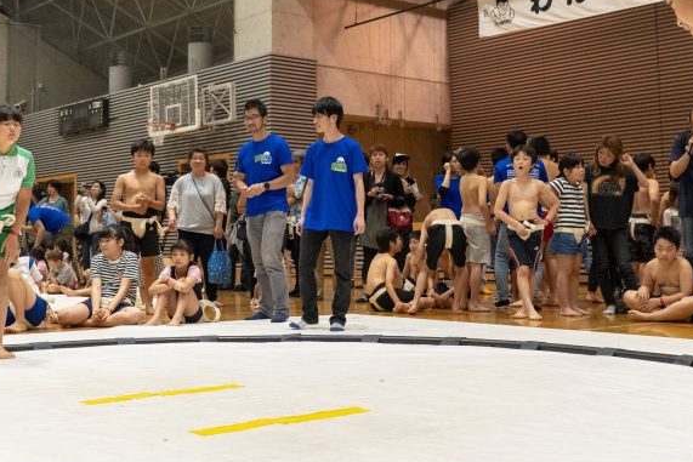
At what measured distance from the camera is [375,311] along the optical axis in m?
8.40

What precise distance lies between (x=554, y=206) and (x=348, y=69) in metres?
8.13

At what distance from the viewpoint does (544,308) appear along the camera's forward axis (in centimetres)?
845

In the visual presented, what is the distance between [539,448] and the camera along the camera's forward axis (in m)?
2.64

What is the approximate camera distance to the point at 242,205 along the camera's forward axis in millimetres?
7979

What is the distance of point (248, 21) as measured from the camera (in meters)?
14.3

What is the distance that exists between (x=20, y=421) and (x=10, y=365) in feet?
5.68

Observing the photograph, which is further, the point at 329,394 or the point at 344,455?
the point at 329,394

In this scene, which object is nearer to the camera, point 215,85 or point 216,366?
point 216,366

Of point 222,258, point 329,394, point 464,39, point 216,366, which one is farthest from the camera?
point 464,39

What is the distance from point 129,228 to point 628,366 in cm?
491

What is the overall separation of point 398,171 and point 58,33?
13.9m

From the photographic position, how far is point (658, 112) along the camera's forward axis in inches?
535

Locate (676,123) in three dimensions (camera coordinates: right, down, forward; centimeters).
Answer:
(501, -165, 1332)

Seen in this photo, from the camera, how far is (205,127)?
15442 mm

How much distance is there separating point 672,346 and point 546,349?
76 centimetres

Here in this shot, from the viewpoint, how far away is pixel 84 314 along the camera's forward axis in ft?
23.9

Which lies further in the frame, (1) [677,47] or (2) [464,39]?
(2) [464,39]

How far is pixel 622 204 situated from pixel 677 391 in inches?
176

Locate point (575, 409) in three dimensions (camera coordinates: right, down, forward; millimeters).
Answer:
(829, 642, 3240)

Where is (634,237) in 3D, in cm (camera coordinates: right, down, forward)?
(286, 5, 878)

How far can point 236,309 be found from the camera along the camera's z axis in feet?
29.2

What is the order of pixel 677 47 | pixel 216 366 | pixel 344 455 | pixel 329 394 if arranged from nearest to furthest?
pixel 344 455 → pixel 329 394 → pixel 216 366 → pixel 677 47
